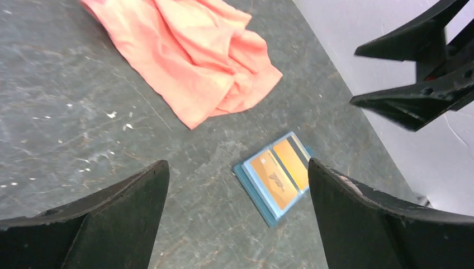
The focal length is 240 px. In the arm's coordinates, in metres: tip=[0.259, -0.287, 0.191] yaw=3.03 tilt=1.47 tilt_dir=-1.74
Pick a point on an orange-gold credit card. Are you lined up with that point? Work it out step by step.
Orange-gold credit card: at (277, 182)
Where the gripper would land if lowered vertically: (164, 224)
Gap right in the image ≈ 0.159 m
Gap up in the image ≈ 0.076 m
Image right, in the arm's axes = (cos(yaw), sin(yaw)) = (cos(3.03), sin(3.03)) = (-0.994, 0.111)
Image up, in the arm's axes = (-sin(yaw), cos(yaw)) = (-0.111, -0.994)
Move = gap right · image right + gap up · image up = 0.159 · (-0.994, 0.111) + 0.076 · (-0.111, -0.994) = (-0.166, -0.058) m
Target = tip + move = (0.259, -0.287) + (-0.166, -0.058) = (0.093, -0.345) m
Distance to move = √((-0.166)² + (-0.058)²) = 0.176 m
Lined up (within 0.02 m)? 0.176 ≥ 0.02, so no
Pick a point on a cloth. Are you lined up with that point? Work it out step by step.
Cloth: at (183, 40)
Where the gripper would land if lowered vertically: (164, 224)
Gap right in the image ≈ -0.027 m (measured in the arm's xy plane; from this camera angle, the point appears right of the landing spot)
Gap up in the image ≈ 0.251 m
Image right, in the arm's axes = (cos(yaw), sin(yaw)) = (cos(3.03), sin(3.03)) = (-0.994, 0.111)
Image up, in the arm's axes = (-sin(yaw), cos(yaw)) = (-0.111, -0.994)
Move = gap right · image right + gap up · image up = -0.027 · (-0.994, 0.111) + 0.251 · (-0.111, -0.994) = (-0.001, -0.252) m
Target = tip + move = (0.259, -0.287) + (-0.001, -0.252) = (0.258, -0.539) m
Distance to move = √((-0.001)² + (-0.252)²) = 0.252 m
Lined up (within 0.02 m)? 0.252 ≥ 0.02, so no
